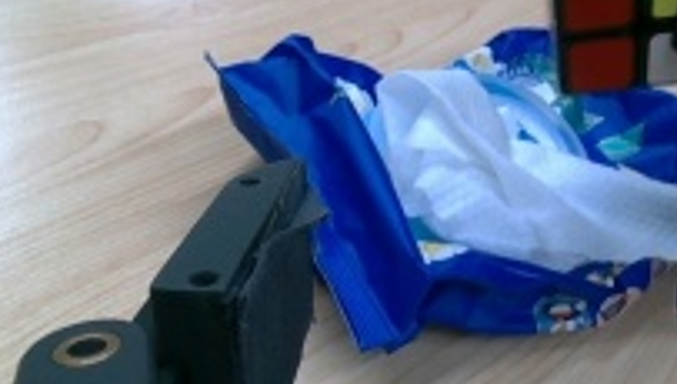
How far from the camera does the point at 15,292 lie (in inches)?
8.43

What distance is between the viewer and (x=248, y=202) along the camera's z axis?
0.091 m

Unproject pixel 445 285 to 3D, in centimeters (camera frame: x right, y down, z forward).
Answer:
(3.1, 2.7, 20.7)

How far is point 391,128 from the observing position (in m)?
0.242

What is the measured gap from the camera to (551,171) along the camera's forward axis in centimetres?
24.0

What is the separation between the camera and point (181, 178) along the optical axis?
0.262 m

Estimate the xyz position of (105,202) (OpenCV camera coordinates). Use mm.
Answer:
(-75, 3, 247)

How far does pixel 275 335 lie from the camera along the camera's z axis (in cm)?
8.4

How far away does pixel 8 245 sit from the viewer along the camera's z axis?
0.227 m

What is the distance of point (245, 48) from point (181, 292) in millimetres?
278

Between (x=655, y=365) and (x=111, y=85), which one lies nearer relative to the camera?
(x=655, y=365)

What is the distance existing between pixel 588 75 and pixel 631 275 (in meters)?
0.091

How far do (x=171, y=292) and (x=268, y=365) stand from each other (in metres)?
0.015

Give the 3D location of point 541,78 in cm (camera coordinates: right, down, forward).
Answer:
(9.3, -5.2, 32.4)

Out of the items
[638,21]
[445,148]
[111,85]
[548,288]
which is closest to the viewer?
[638,21]

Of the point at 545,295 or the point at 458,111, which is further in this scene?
the point at 458,111

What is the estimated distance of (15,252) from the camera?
0.737ft

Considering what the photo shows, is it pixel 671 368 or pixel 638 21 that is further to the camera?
pixel 671 368

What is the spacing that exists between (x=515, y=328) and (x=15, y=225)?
157 mm

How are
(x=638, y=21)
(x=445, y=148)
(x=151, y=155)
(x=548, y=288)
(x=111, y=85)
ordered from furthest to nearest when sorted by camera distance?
(x=111, y=85), (x=151, y=155), (x=445, y=148), (x=548, y=288), (x=638, y=21)

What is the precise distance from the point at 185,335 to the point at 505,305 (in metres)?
0.159

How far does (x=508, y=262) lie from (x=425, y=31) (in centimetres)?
20.5

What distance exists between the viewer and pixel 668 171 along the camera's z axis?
283 millimetres
